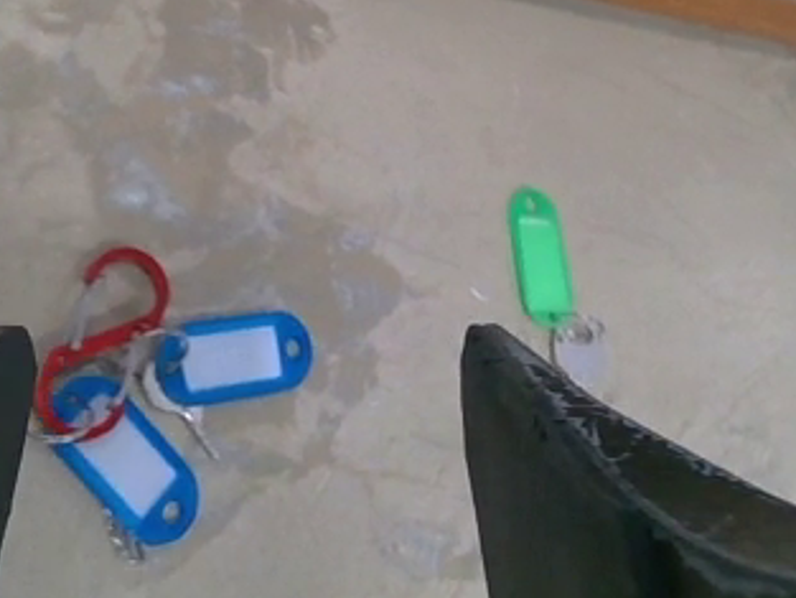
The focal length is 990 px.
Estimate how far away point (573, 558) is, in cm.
8.9
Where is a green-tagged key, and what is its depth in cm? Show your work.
Pixel: (532, 217)
Endpoints: (529, 189), (552, 329)
Span in pixels = sqrt((552 - 529)**2 + (329 - 189)**2) = 142 px
Actual span ~ 4.9 cm
Distance = focal length * actual span / span in pixels = 990 * 4.9 / 142 = 34.2 cm
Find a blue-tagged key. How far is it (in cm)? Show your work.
Pixel: (217, 362)
Endpoints: (229, 315), (239, 399)
Span in pixels = sqrt((239 - 229)**2 + (399 - 315)**2) = 85 px
Actual span ~ 2.2 cm
Distance = focal length * actual span / span in pixels = 990 * 2.2 / 85 = 25.6 cm
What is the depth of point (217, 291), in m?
0.272
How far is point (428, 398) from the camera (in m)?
0.304
